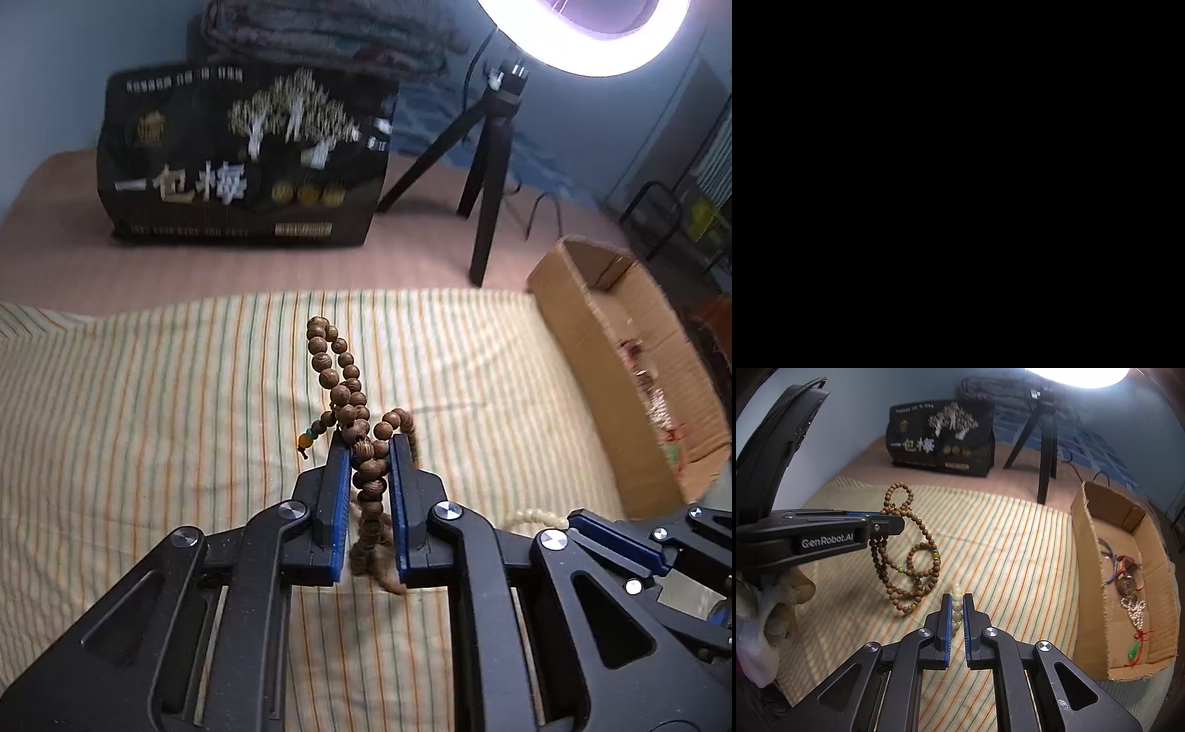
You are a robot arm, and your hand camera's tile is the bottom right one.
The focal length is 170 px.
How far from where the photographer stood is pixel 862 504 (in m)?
0.282

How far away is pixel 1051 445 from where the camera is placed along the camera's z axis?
0.203 metres

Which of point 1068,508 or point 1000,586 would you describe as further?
point 1068,508

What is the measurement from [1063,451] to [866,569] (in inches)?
25.15

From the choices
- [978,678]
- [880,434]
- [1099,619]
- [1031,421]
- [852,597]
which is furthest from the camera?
[880,434]

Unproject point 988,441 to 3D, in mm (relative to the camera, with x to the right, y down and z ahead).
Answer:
(53, -194, 246)

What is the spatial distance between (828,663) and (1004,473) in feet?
1.406

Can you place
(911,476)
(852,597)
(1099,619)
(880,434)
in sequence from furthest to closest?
1. (880,434)
2. (911,476)
3. (852,597)
4. (1099,619)

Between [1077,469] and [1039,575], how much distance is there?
359 millimetres

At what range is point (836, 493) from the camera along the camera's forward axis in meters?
0.315

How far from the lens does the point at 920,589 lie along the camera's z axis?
0.593 ft

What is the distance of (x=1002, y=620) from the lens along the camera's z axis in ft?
0.532

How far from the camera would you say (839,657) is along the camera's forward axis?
14.3 centimetres

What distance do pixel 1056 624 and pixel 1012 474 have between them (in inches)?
11.21

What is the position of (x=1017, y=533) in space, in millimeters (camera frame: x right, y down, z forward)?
(81, -29, 219)

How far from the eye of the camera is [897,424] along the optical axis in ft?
0.913

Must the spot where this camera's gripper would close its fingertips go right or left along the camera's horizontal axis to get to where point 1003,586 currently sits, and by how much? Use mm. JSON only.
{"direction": "right", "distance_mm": 49}

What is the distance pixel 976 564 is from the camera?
0.199 metres

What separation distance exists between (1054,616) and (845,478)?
51.2cm

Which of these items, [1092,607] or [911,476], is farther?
[911,476]

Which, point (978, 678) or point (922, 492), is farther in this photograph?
point (922, 492)

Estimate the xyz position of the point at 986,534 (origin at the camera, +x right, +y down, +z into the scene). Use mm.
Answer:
(39, -26, 222)

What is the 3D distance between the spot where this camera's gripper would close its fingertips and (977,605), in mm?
51

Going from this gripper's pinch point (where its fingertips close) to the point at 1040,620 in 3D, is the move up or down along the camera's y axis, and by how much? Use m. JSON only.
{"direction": "down", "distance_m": 0.032}

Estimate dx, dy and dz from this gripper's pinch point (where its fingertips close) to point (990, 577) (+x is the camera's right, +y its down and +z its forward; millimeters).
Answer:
(36, -11, 59)

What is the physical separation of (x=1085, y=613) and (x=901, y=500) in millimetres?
304

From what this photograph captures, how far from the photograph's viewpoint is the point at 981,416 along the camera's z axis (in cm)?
22.5
